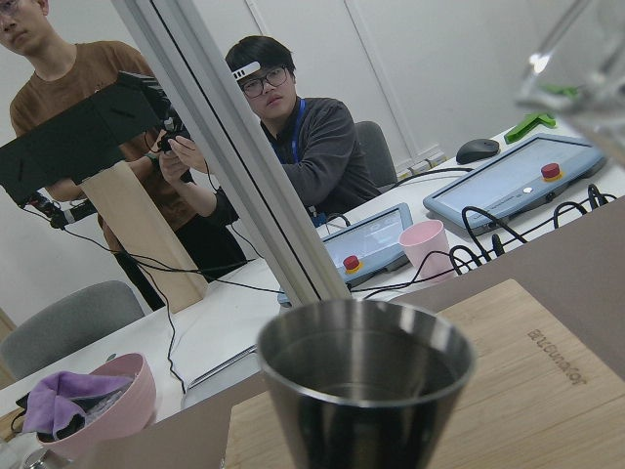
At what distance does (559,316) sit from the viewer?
410 millimetres

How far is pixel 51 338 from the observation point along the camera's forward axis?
1.332m

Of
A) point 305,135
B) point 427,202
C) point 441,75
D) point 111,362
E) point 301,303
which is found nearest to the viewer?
point 301,303

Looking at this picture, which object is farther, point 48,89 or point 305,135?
point 48,89

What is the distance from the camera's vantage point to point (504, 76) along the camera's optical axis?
233.2 cm

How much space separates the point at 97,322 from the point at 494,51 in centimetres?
217.3

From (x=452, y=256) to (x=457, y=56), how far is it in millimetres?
2001

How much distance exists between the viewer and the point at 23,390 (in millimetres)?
1240

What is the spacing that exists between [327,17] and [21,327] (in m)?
1.811

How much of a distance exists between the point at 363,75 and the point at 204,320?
5.427 ft

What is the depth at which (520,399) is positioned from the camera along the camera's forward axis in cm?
33.6

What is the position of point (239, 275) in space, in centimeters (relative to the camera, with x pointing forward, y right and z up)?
(121.1, -19.5, -10.1)

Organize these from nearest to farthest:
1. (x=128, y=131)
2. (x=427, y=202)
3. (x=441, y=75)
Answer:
(x=427, y=202), (x=128, y=131), (x=441, y=75)

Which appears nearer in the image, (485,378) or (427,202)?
(485,378)

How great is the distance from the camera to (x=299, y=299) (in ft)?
1.643

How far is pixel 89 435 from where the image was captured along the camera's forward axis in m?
0.663

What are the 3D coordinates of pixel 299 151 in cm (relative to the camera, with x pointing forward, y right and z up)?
(125.6, -3.8, 23.5)

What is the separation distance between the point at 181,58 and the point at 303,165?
76.1cm

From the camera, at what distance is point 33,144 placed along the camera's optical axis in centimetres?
101.1

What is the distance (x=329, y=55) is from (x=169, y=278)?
5.032 ft

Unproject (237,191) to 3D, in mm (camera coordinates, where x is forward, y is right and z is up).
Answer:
(455, -75, 45)

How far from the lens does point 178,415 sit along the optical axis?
56.3 cm
